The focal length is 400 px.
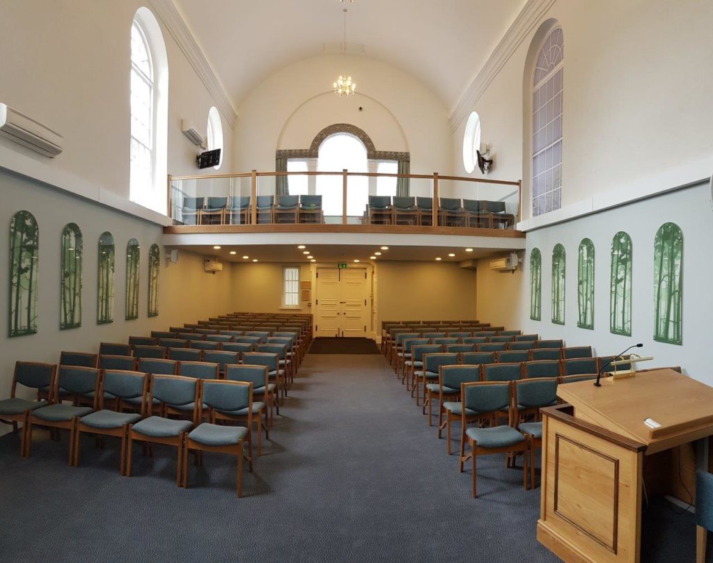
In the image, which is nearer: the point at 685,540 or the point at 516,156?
the point at 685,540

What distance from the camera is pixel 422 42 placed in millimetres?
11445

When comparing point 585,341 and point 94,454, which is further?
point 585,341

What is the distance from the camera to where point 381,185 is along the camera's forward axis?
12219 mm

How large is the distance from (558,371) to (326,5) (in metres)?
11.1

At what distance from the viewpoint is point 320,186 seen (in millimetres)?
9227

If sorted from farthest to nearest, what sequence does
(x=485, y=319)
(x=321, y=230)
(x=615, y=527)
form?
(x=485, y=319) > (x=321, y=230) > (x=615, y=527)

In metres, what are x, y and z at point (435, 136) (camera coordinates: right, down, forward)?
(2.78, -5.11, 14.10)

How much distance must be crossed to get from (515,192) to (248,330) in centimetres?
637

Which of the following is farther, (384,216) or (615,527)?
(384,216)

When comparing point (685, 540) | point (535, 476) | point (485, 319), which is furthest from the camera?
point (485, 319)

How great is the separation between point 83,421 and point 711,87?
23.3 feet

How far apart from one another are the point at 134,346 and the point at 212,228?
314cm

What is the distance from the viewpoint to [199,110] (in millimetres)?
10320

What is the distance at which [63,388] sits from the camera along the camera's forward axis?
4.18 metres

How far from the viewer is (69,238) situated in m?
5.43

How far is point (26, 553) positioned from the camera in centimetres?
237

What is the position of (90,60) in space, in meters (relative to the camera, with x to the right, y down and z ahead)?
(-3.90, -3.24, 5.88)

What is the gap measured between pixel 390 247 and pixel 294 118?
7947 millimetres

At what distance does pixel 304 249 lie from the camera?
9242mm

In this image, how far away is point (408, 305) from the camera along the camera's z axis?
12.5 metres

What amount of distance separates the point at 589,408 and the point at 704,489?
2.22 ft

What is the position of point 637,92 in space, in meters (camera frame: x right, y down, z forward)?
(3.80, -2.56, 5.43)
